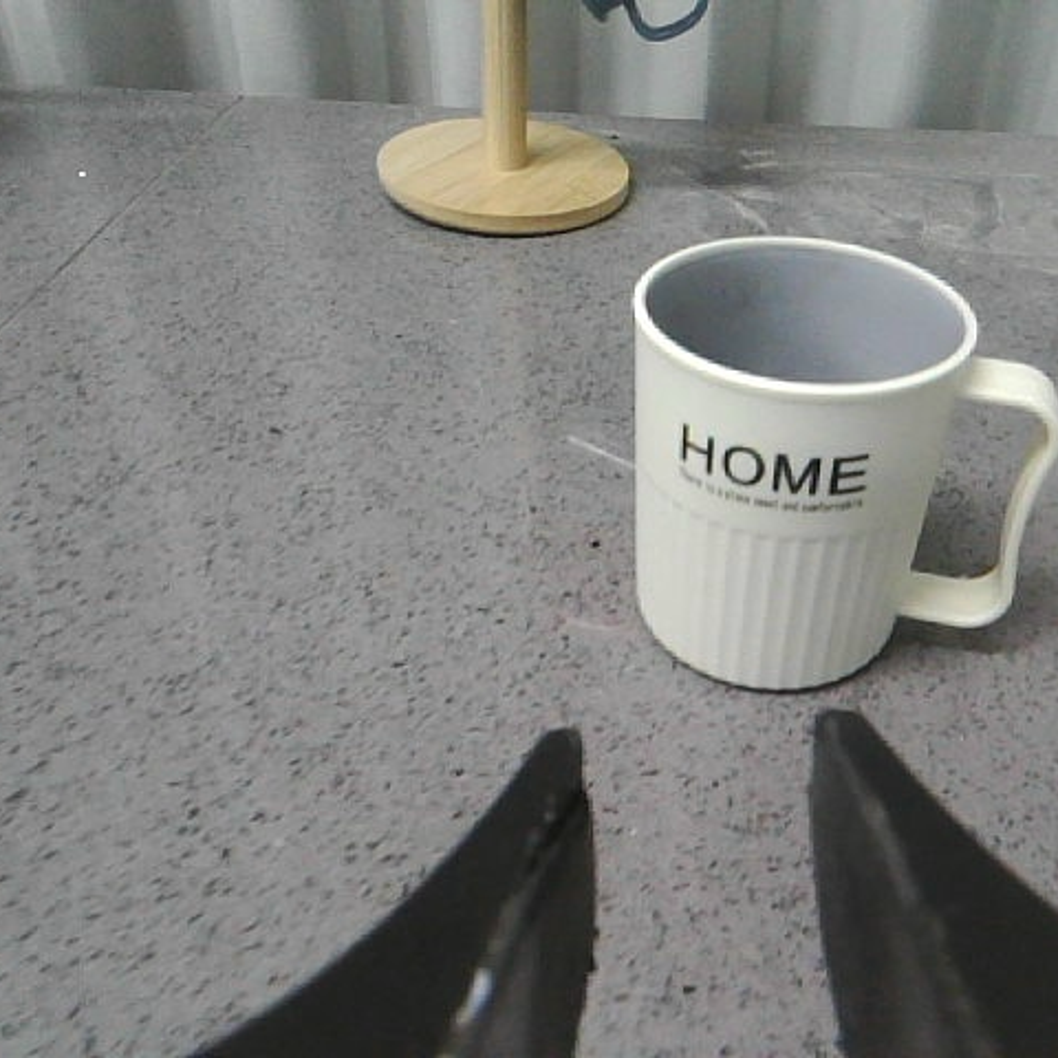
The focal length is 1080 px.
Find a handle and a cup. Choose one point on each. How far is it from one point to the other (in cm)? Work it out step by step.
Handle: at (946, 600), depth ≈ 30.9 cm
Cup: at (805, 364), depth ≈ 31.8 cm
Gap across the image ≈ 7.9 cm
Depth gap = 31.8 - 30.9 = 0.9 cm
Distance = √(gap across the image² + depth gap²) = √(7.9² + 0.9²) = 8.0 cm
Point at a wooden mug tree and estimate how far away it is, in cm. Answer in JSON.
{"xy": [497, 175], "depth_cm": 54.1}
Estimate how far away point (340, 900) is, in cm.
23.7
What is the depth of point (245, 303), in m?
0.448
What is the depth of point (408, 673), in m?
0.290
